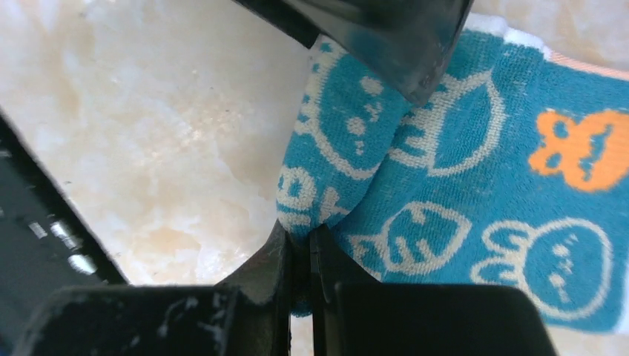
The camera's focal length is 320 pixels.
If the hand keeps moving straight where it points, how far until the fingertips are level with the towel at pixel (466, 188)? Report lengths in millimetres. 8 millimetres
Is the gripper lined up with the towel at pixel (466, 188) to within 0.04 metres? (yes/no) no
